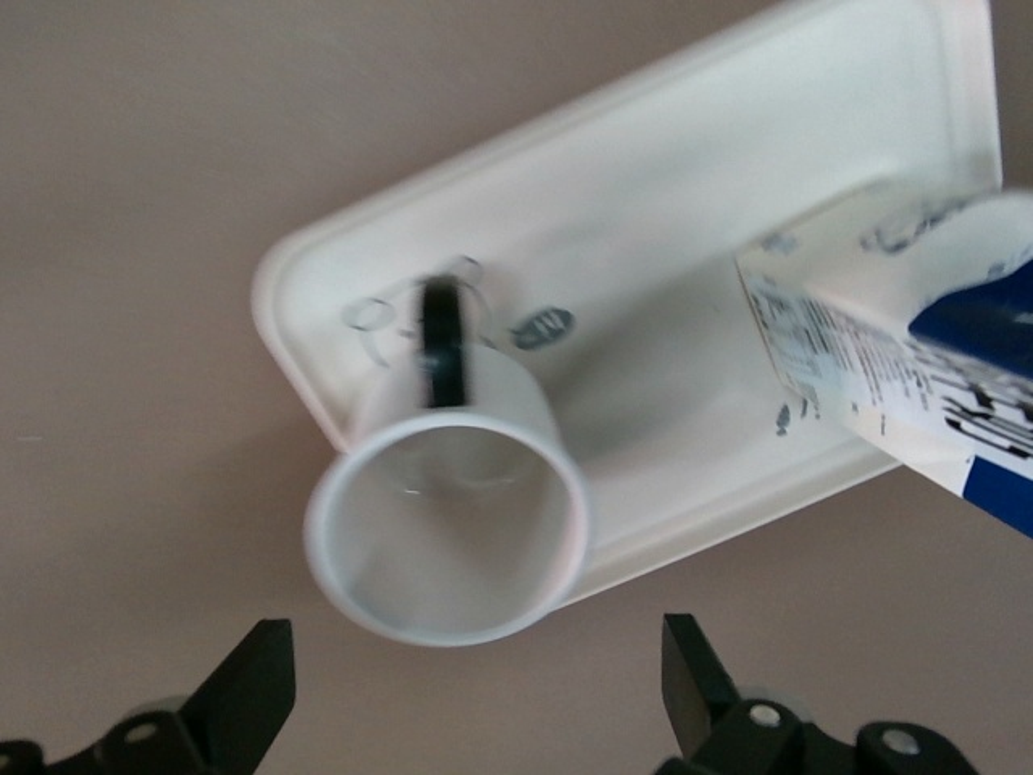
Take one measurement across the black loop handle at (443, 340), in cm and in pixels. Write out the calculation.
True span: about 1.3 cm
Endpoints: (424, 342), (462, 340)
Apparent span = sqrt((462 - 424)^2 + (342 - 340)^2) = 38 px
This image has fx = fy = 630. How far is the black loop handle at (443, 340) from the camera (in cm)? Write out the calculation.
Distance from the camera = focal length * true span / apparent span = 630 * 1.3 / 38 = 21.6 cm
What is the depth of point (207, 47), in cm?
22.4
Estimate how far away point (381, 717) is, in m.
0.357
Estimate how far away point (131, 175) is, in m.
0.238
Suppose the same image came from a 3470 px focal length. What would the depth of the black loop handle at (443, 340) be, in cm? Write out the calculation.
Distance from the camera = focal length * true span / apparent span = 3470 * 1.3 / 38 = 118.7 cm
